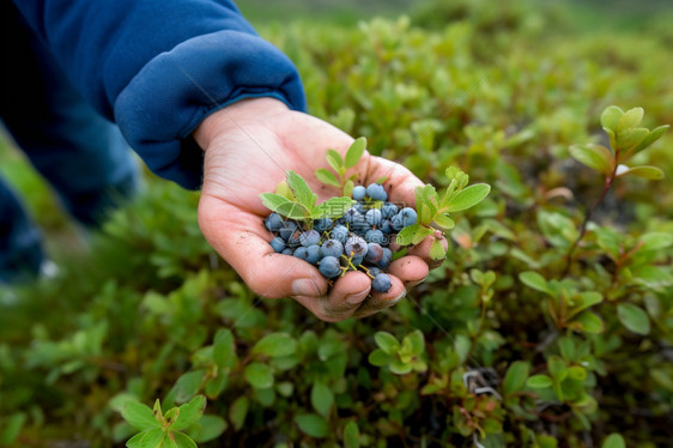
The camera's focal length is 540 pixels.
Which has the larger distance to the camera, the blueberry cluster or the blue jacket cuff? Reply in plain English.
The blue jacket cuff is the more distant one.
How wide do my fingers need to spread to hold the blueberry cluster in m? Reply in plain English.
Around 0.083 metres, I'd say.
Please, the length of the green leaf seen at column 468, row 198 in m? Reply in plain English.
I'd put the green leaf seen at column 468, row 198 at 0.028 metres.
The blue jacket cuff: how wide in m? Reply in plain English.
Approximately 0.119 metres.
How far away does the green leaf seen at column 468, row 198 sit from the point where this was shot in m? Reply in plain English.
Its depth is about 0.292 metres.
